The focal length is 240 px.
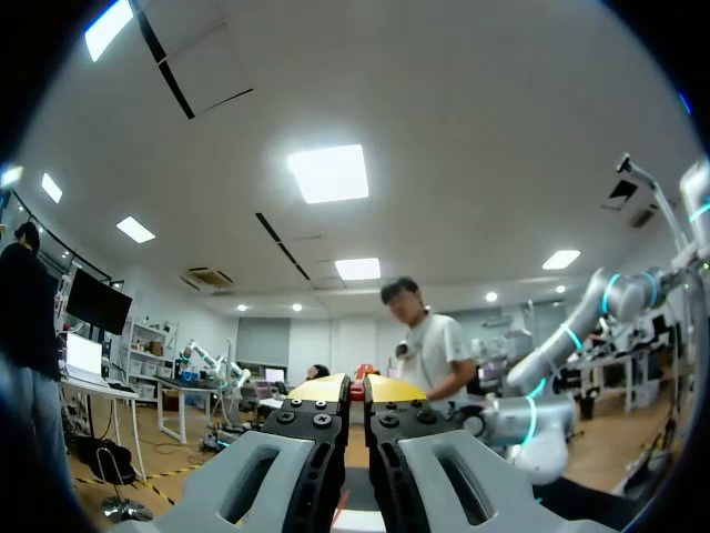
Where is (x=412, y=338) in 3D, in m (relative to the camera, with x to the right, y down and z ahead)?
(0.261, 0.322, 1.139)

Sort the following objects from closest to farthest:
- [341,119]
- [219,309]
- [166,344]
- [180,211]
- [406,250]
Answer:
1. [341,119]
2. [180,211]
3. [406,250]
4. [166,344]
5. [219,309]

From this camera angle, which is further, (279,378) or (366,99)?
(279,378)

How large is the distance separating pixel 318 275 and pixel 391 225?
162.0 centimetres

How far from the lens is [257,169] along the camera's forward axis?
5.622 ft

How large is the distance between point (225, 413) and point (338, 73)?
3.32 meters

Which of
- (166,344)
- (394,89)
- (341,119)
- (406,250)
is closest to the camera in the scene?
(394,89)

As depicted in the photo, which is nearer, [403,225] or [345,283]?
[403,225]

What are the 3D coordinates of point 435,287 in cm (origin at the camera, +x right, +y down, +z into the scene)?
(133.6, 22.6, 403.9)

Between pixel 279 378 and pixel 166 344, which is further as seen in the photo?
pixel 279 378

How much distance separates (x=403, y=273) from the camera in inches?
144.98

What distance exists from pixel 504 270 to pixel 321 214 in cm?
327.9

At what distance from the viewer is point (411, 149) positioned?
5.304ft

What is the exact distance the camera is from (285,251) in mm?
2984

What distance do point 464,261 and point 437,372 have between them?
2744 mm

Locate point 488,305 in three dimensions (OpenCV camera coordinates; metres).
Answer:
(3.076, 0.756, 5.015)

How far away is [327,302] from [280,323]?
1.70 meters

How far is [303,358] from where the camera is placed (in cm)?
505.6

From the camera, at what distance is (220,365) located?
2240 millimetres

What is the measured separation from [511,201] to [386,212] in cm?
140.5

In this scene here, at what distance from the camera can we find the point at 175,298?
12.568 feet

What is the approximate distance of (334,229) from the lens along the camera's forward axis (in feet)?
8.49

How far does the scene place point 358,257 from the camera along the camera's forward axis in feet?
10.40
